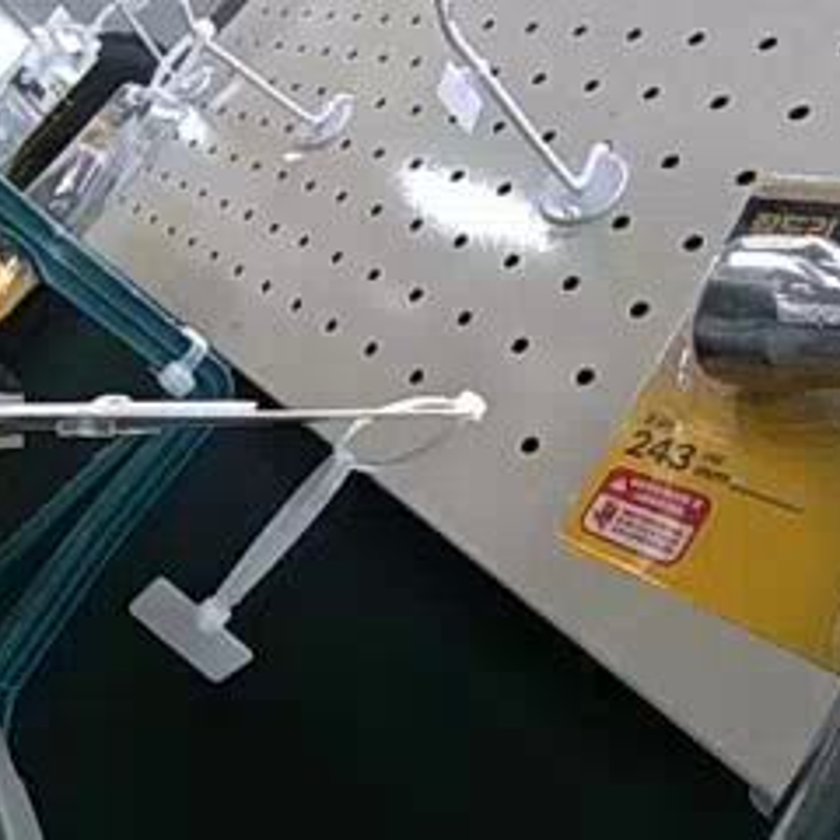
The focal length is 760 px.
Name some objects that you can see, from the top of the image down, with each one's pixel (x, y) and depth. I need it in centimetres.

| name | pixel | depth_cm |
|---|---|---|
| metal pegboard hook | [320, 127] | 41.9 |
| metal pegboard hook | [568, 197] | 29.0 |

